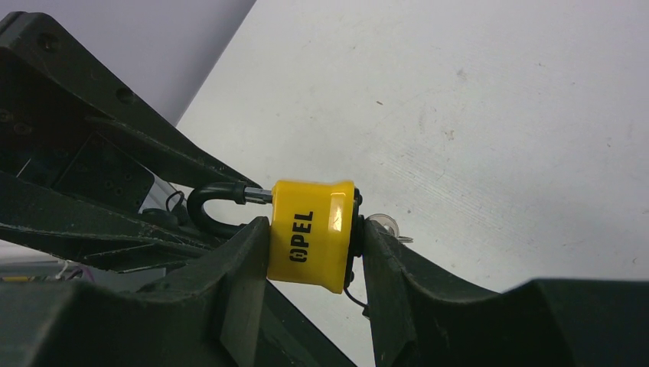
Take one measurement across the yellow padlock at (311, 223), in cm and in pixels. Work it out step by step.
Actual size ≈ 4.2 cm
Endpoints: (308, 283), (314, 183)
Size in the image = √((314 - 308)² + (283 - 183)²) = 100 px
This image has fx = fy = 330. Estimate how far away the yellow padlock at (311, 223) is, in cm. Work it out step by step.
Depth = focal length × actual size / size in the image = 330 × 4.2 / 100 = 13.9 cm
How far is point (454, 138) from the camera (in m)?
0.48
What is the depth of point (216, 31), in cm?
73.7
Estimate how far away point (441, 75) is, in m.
0.51
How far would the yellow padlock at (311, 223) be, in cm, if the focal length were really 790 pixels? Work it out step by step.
Depth = focal length × actual size / size in the image = 790 × 4.2 / 100 = 33.2 cm
